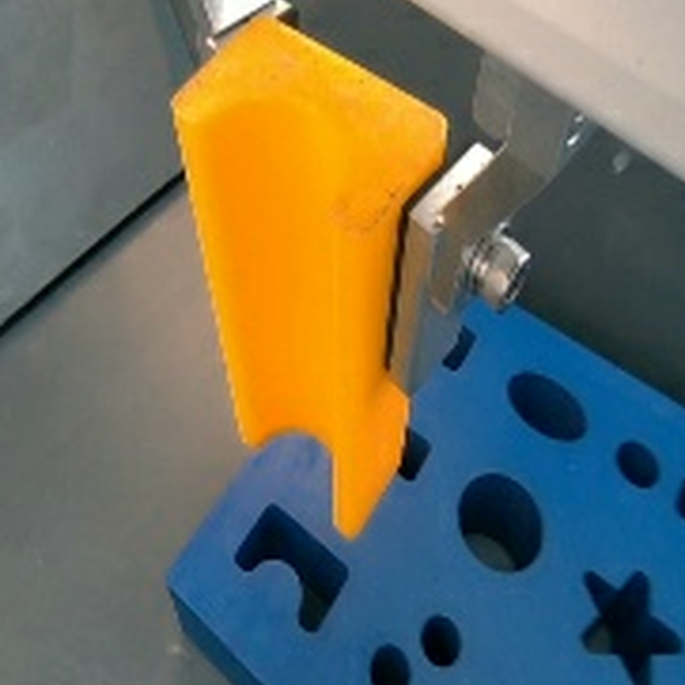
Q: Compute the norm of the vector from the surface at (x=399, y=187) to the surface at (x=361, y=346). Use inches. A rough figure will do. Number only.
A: 1
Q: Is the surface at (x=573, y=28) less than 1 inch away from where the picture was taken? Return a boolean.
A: False
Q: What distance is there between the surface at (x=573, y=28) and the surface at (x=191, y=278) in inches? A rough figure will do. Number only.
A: 16
